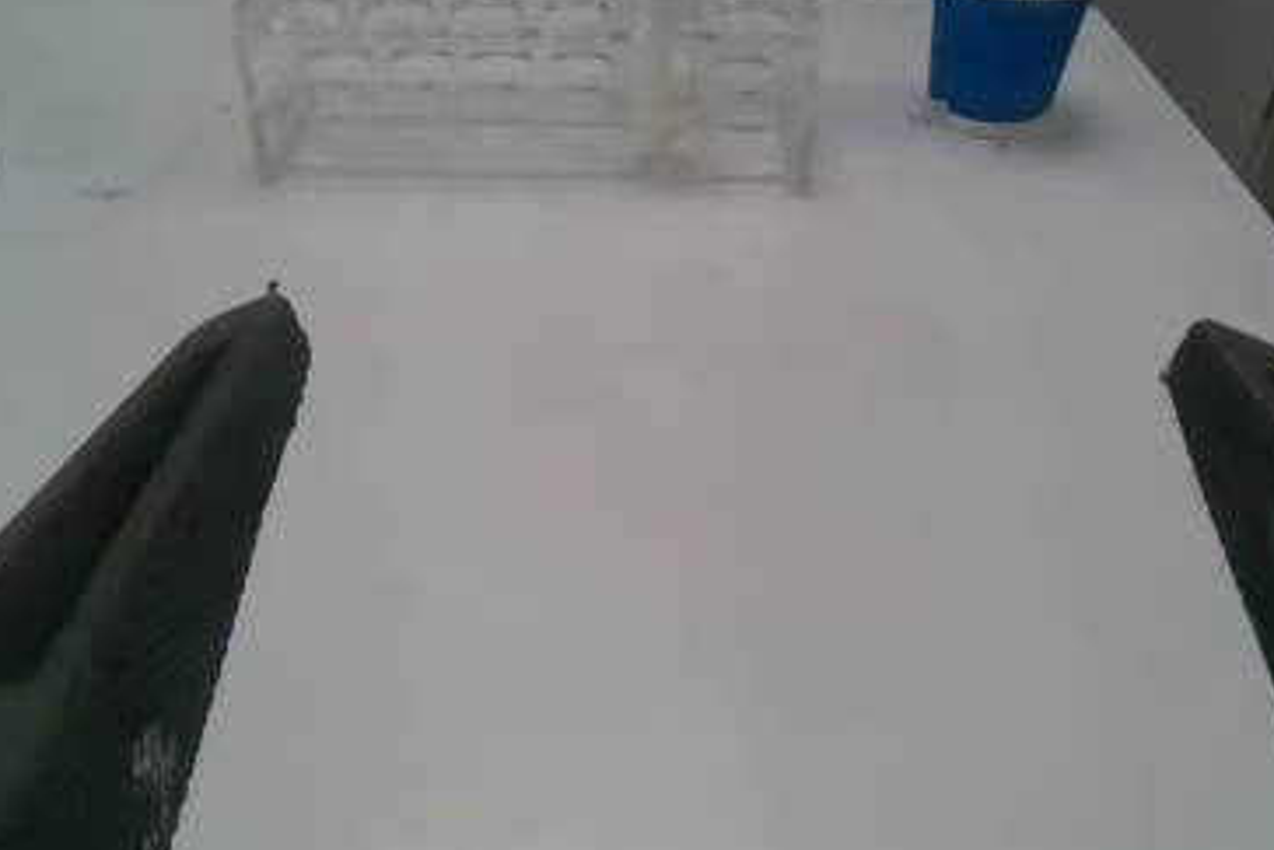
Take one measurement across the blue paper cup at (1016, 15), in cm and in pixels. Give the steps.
Physical span ≈ 6.4 cm
Endpoints: (937, 11), (1084, 19)
Apparent span = √((1084 − 937)² + (19 − 11)²) = 147 px
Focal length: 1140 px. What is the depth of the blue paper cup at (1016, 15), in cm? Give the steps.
Depth = focal length × physical span / apparent span = 1140 × 6.4 / 147 = 49.6 cm
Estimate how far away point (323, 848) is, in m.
0.26
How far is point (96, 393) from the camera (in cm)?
37.8
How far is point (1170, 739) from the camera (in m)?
0.28
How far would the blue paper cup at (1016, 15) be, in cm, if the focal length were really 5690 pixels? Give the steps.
Depth = focal length × physical span / apparent span = 5690 × 6.4 / 147 = 247.7 cm
